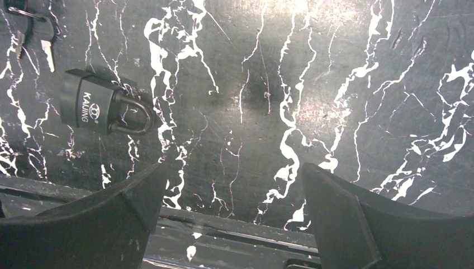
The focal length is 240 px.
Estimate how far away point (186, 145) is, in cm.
27.1
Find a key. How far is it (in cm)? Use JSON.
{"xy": [43, 25], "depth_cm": 23.4}
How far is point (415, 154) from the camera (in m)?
0.247
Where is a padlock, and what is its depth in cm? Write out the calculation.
Pixel: (93, 97)
Endpoints: (61, 94), (153, 117)
Apparent span = √((153 − 61)² + (117 − 94)²) = 95 px
Real span ≈ 8.8 cm
Depth = focal length × real span ÷ apparent span = 240 × 8.8 ÷ 95 = 22.2 cm
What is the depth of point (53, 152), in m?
0.294
